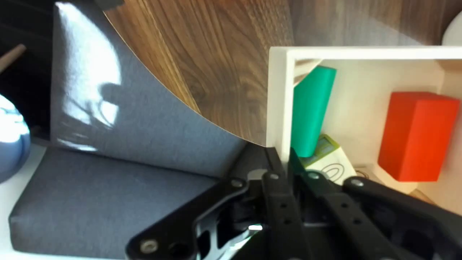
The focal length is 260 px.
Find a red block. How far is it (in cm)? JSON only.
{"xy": [415, 137], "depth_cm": 19.0}
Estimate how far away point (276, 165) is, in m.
0.14
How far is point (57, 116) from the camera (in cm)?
102.3
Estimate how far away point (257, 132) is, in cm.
39.7
